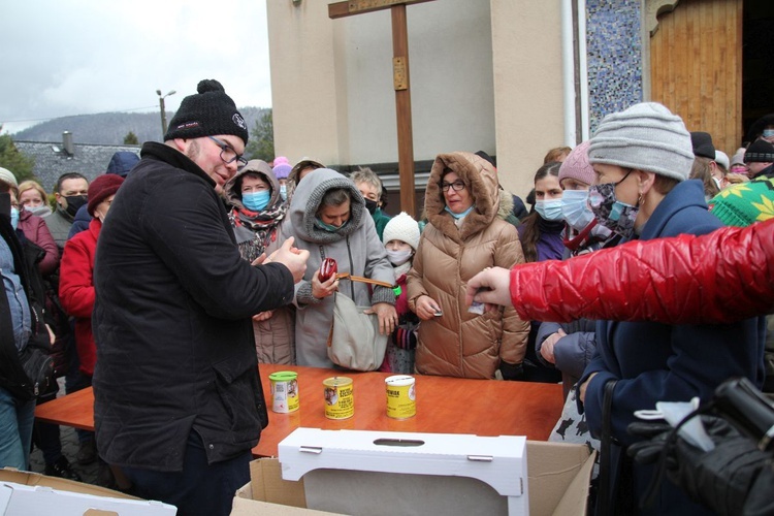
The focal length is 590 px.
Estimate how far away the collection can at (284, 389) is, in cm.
237.3
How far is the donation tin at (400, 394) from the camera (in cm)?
222.7
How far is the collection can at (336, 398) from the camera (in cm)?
224.8
